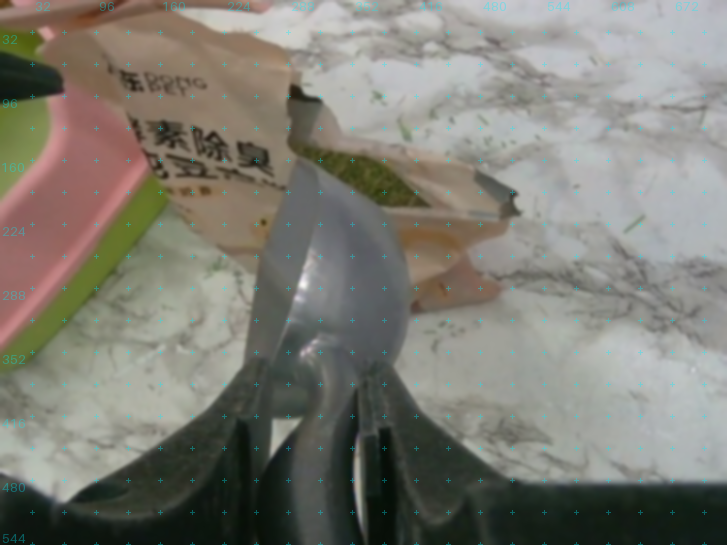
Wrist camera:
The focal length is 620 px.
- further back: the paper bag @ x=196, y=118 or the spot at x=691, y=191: spot at x=691, y=191
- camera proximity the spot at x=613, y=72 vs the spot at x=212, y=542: spot at x=212, y=542
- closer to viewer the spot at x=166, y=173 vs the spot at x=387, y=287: spot at x=387, y=287
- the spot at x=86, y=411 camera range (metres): 0.569
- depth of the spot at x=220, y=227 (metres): 0.405
